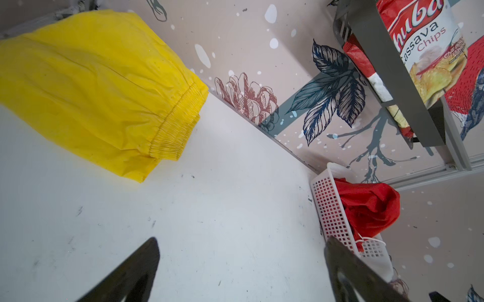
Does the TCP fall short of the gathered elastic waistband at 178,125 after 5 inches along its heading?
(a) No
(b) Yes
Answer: (b) Yes
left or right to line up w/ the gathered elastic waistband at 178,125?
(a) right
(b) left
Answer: (b) left
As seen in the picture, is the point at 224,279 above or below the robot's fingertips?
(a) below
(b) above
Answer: (a) below
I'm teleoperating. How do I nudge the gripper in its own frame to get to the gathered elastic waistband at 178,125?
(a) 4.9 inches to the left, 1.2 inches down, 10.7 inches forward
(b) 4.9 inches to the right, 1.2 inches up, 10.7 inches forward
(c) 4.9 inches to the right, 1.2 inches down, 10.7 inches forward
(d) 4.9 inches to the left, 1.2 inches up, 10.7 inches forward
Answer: (a) 4.9 inches to the left, 1.2 inches down, 10.7 inches forward
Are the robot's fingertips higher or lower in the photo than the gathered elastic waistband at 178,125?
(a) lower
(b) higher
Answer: (a) lower
